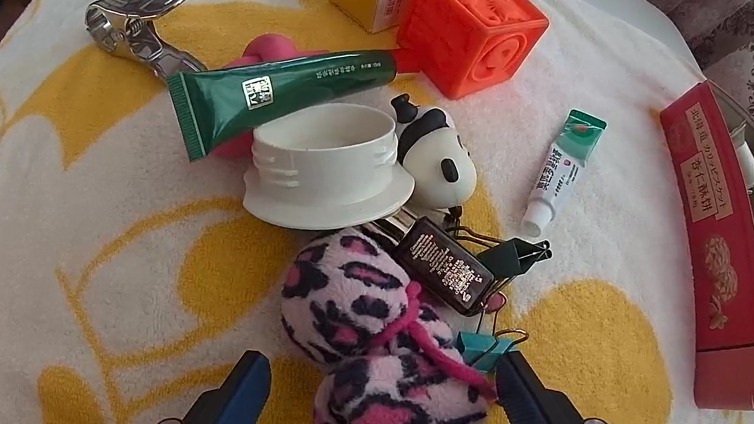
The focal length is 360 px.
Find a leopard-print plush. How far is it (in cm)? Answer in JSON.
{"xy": [378, 345], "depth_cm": 10.4}
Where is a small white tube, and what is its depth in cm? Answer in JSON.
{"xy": [564, 168], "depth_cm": 16.7}
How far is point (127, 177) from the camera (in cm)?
13.4
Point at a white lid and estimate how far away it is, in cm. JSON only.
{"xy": [326, 173], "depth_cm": 10.7}
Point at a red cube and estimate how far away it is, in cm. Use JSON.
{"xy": [471, 27], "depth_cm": 13.0}
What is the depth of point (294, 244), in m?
0.14
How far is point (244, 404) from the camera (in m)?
0.09
